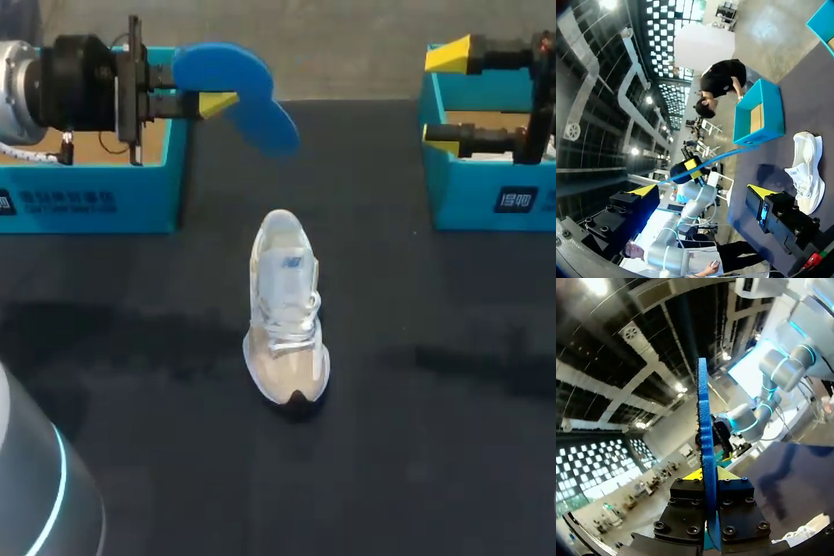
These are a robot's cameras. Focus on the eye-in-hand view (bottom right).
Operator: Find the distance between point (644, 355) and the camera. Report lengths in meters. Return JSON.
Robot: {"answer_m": 4.62}
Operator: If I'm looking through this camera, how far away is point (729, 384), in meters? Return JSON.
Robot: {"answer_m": 7.34}
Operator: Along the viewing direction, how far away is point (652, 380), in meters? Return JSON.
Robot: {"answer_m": 6.30}
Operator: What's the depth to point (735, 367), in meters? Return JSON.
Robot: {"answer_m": 1.89}
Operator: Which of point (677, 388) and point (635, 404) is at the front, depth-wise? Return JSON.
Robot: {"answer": "point (635, 404)"}
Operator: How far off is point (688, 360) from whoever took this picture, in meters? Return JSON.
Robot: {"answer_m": 6.42}
